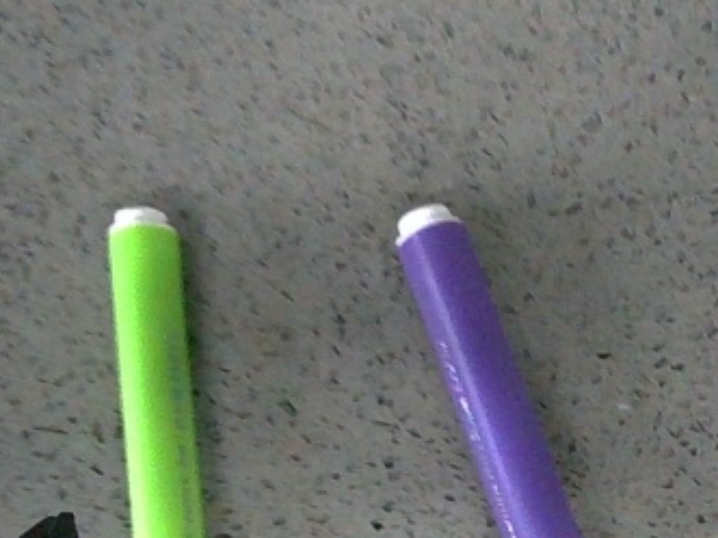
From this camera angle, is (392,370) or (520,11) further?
(520,11)

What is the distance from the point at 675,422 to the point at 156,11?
15.6 cm

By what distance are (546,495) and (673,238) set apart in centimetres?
6.4

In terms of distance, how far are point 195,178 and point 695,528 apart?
0.442 feet

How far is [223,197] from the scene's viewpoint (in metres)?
0.204

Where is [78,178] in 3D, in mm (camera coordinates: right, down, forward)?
(-67, -21, 209)

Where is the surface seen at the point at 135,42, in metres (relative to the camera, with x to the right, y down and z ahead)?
(-0.055, -0.055, 0.218)

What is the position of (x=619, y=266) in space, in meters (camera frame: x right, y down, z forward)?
(0.057, 0.000, 0.190)

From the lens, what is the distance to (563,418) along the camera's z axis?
18.2 cm

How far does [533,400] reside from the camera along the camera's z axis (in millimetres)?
183

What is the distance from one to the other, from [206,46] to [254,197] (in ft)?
0.136

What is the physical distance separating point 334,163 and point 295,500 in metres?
0.078

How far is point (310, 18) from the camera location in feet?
0.706

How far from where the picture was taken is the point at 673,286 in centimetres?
18.8

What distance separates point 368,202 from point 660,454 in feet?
0.276

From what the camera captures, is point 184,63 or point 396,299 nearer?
point 396,299

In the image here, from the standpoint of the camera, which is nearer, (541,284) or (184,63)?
(541,284)

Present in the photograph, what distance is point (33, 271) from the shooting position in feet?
0.667

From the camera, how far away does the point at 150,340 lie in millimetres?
184

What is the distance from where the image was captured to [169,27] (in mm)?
218

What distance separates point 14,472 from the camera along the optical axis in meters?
0.190
